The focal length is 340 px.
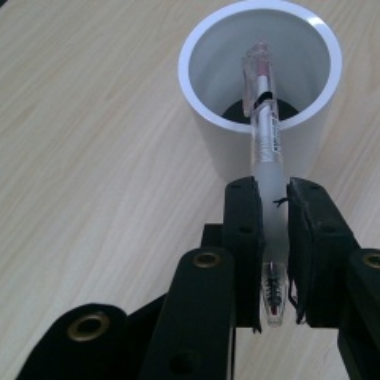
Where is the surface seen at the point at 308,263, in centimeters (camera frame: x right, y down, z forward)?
(2.7, 1.7, 7.6)

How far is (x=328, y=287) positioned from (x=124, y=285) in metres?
0.198

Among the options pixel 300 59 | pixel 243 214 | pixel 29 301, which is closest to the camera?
pixel 243 214

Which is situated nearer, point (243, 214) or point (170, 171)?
point (243, 214)

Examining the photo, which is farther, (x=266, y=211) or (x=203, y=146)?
(x=203, y=146)

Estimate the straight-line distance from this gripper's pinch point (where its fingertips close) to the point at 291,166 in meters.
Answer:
0.109

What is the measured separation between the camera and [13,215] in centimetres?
29.0

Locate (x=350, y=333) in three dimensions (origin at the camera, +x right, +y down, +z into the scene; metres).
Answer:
(0.035, 0.031, 0.070)

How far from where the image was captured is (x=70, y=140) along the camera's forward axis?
0.303 m

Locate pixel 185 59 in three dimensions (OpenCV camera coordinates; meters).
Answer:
(-0.002, -0.071, 0.187)

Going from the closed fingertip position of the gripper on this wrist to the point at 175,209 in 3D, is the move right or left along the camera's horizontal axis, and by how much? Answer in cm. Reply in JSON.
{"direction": "left", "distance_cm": 3.8}

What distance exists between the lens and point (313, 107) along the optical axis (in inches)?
6.39

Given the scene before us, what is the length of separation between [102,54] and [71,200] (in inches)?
5.48

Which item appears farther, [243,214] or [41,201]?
[41,201]

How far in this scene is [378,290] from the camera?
0.191 feet

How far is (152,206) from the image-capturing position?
0.874ft

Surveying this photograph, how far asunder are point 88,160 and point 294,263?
23.7 cm

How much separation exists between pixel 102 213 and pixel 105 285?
0.055m

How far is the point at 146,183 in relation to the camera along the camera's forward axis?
0.274 metres

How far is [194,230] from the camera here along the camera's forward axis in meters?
0.253

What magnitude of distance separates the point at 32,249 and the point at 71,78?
153 millimetres

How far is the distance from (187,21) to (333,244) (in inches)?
11.84

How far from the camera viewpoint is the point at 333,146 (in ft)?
0.819

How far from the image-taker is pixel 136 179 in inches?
10.90

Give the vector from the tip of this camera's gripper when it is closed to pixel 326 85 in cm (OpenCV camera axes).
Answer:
(4.1, -5.9, 5.5)

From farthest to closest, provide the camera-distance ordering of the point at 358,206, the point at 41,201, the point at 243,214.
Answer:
the point at 41,201 > the point at 358,206 > the point at 243,214

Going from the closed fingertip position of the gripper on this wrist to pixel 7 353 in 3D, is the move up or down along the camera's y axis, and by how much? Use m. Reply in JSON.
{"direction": "down", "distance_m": 0.106}
